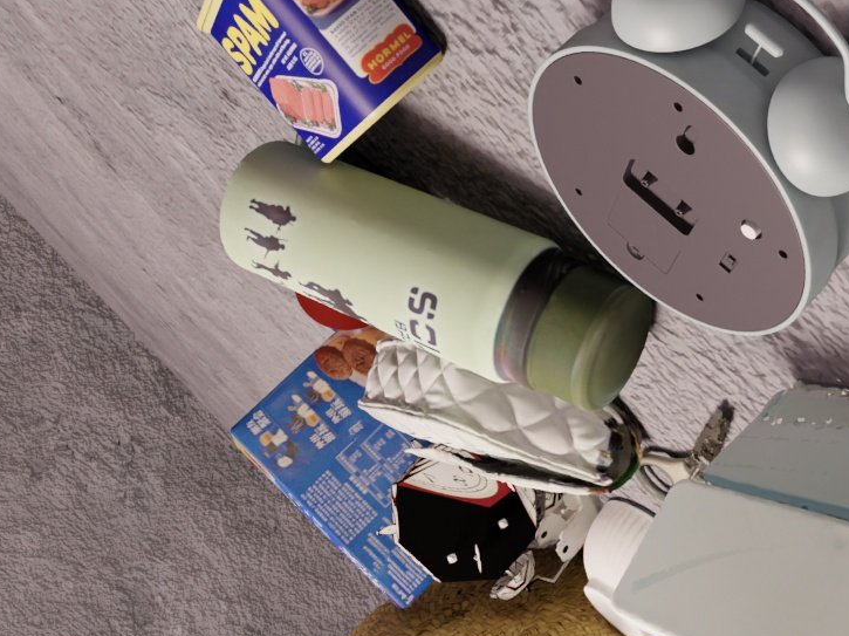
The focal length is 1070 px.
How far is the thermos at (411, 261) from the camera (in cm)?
56.0
